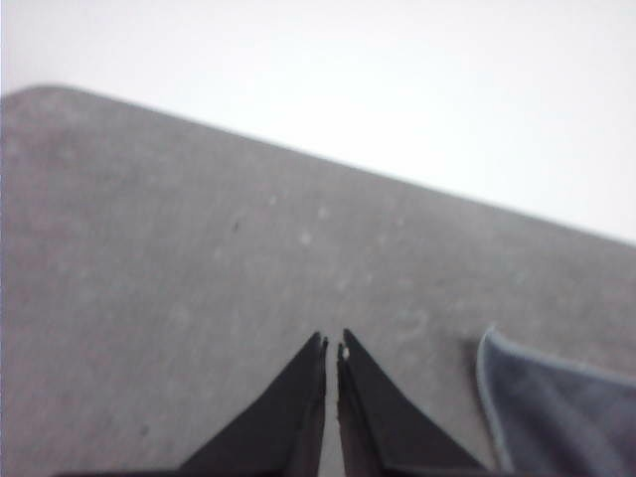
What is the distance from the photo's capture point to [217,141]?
68.1cm

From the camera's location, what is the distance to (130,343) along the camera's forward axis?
1.050 ft

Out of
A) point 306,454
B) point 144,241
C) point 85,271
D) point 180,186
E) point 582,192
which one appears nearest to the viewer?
point 306,454

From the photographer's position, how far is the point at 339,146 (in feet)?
2.428

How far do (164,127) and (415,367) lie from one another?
50.6 cm

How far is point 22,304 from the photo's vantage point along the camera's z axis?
0.321 meters

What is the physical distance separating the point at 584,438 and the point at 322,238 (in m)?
0.311

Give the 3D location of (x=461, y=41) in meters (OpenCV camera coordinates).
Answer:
(0.187, -0.282, 0.651)

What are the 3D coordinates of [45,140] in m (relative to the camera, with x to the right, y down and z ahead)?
(-0.336, -0.114, 0.534)

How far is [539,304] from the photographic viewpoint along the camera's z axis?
53.9 cm

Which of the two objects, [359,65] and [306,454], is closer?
[306,454]

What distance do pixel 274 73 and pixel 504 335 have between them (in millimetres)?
487

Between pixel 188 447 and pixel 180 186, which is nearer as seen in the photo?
pixel 188 447

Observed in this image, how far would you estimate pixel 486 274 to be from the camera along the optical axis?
565mm

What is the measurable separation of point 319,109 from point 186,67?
208 millimetres

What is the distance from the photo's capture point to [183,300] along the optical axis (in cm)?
37.1

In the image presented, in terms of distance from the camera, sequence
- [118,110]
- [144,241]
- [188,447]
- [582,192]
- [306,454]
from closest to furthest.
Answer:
[306,454] < [188,447] < [144,241] < [118,110] < [582,192]

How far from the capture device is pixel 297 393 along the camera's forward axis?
3.55 inches

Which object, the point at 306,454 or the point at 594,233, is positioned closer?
the point at 306,454

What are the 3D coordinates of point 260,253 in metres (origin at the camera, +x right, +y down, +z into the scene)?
(-0.072, 0.017, 0.463)

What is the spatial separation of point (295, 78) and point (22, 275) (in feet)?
1.546

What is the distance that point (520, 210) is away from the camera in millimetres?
793

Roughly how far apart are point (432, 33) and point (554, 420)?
520mm
